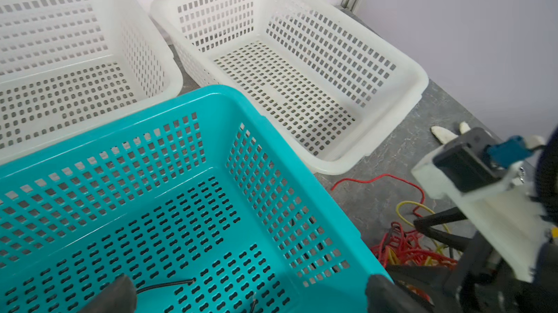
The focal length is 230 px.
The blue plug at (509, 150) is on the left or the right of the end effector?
right

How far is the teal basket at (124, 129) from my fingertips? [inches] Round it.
7 inches

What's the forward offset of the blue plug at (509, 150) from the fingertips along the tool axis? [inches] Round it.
3 inches

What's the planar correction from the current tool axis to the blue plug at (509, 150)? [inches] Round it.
right 7 inches, up 1 inch

